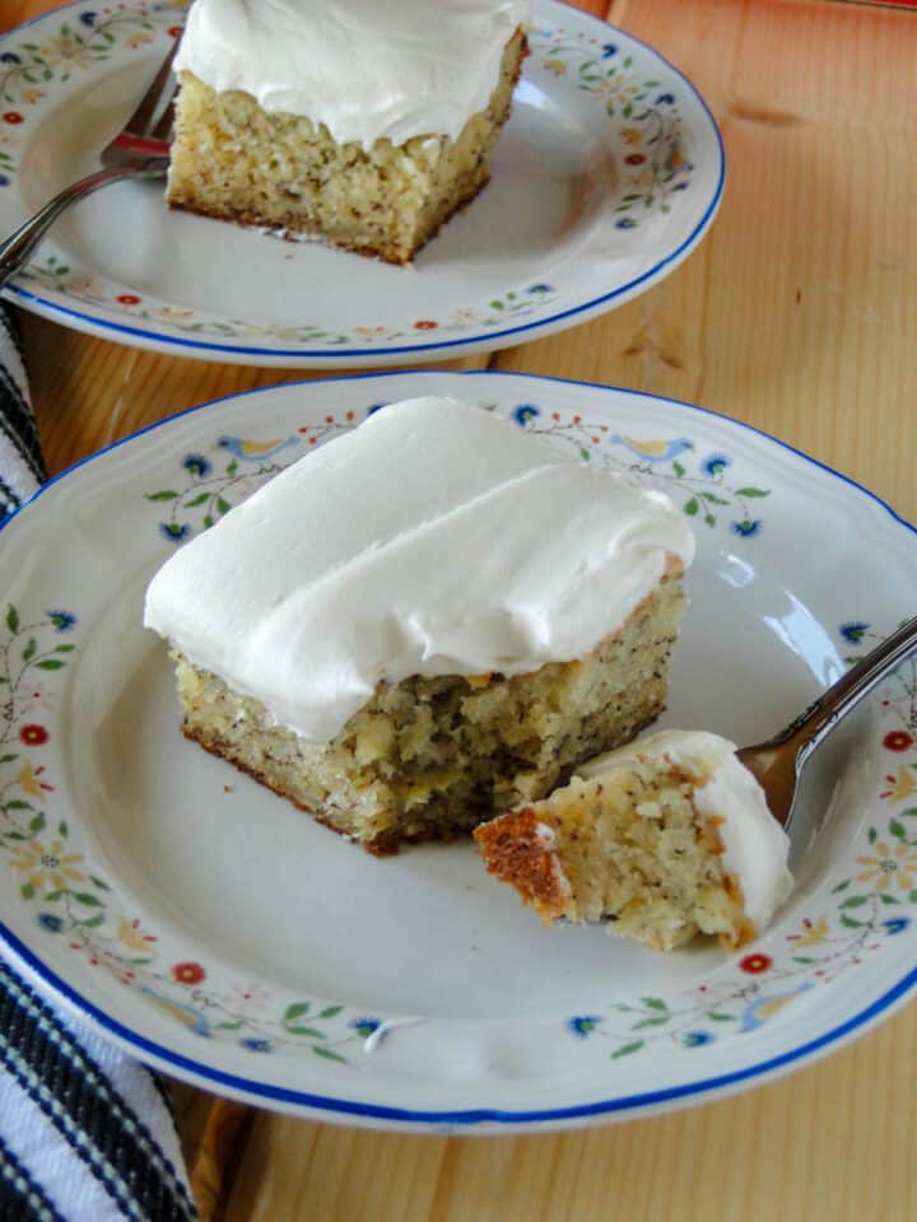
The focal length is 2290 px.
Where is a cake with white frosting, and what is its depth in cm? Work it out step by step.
Location: (424, 620)
Opposite edges: (180, 674), (688, 563)
Apparent size = √((688 − 180)² + (674 − 563)²) = 520 px
Real size ≈ 9.7 cm
Distance from the camera = focal length × real size / apparent size = 2290 × 9.7 / 520 = 42.7 cm
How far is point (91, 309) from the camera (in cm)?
53.8
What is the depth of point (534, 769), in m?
0.440
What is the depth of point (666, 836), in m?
0.409
